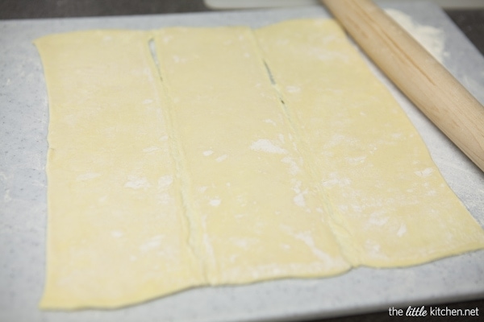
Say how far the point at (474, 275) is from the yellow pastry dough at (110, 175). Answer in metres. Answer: Roughly 0.305 m in a straight line.
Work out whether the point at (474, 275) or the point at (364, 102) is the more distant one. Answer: I think the point at (364, 102).
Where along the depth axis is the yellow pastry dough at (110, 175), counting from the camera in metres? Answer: 0.646 m.
